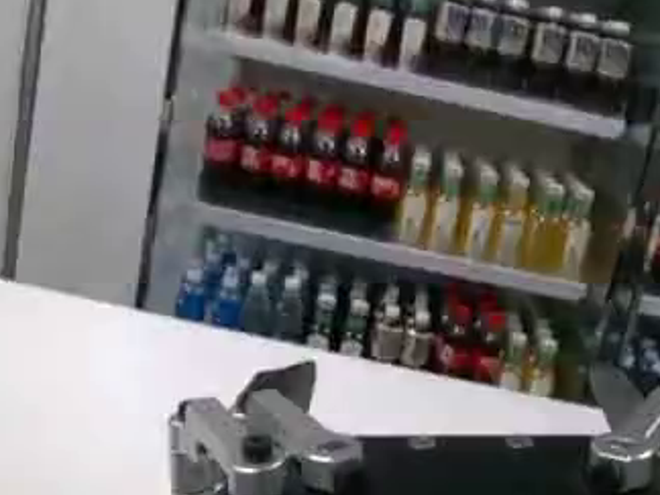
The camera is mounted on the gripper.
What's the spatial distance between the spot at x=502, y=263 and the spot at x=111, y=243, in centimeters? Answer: 127.5cm
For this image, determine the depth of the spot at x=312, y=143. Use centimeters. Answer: 143.5cm
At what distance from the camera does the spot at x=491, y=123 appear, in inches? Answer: 66.3in
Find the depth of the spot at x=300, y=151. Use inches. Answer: 56.5in
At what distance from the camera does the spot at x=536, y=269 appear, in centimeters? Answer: 142.7cm
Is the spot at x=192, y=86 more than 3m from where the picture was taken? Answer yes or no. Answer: No
